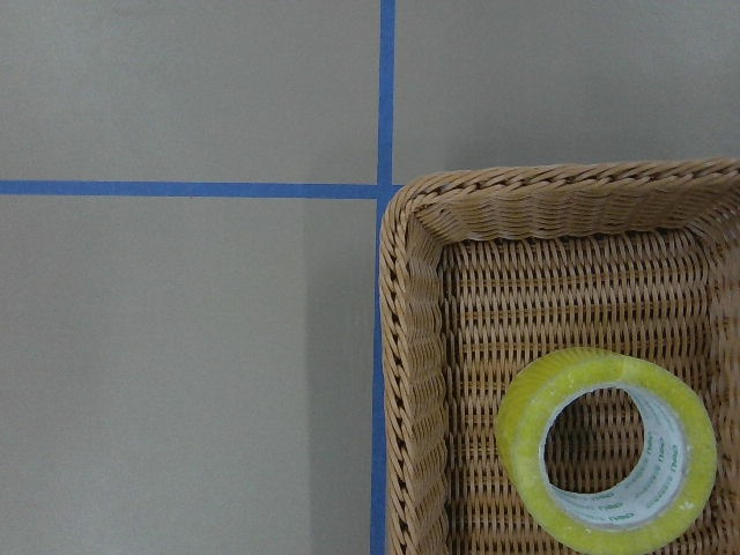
[request] At what distance from the camera does point (110, 302) appear?
[reply] 369 mm.
[request] Camera distance of point (105, 221)?
[reply] 372 mm.
[request] Has point (167, 464) got more than 200 mm of space between it and the camera? Answer yes or no.
[reply] Yes.
[request] Guess how far point (350, 51) is from the lens.
[reply] 370 mm.
[request] Estimate depth: point (155, 38).
[reply] 376 mm.
[request] depth from camera for point (184, 20)
[reply] 376 mm.
[request] What's the depth to point (549, 227)?
[reply] 335 mm.
[request] Tell me the distance between point (350, 51) and point (110, 302).
[reply] 240 mm.
